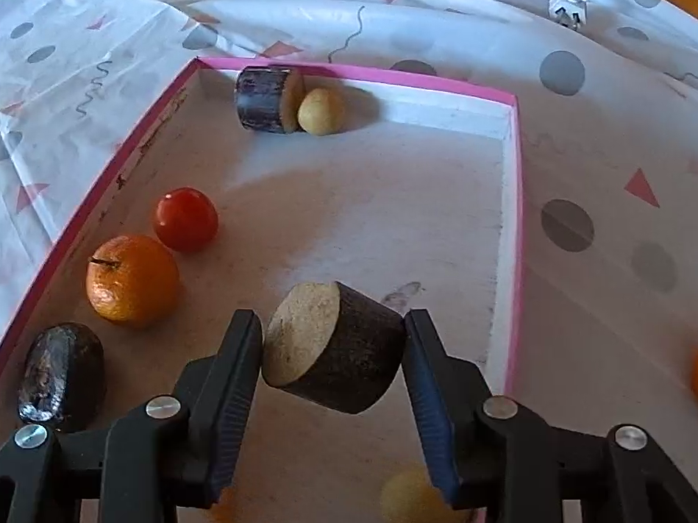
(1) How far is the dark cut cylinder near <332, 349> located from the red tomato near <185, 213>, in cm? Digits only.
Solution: 11.2
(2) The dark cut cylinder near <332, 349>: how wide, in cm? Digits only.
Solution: 3.6
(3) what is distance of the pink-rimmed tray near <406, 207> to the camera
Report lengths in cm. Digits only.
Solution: 20.9
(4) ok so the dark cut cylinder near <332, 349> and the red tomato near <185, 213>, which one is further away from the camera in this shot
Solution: red tomato
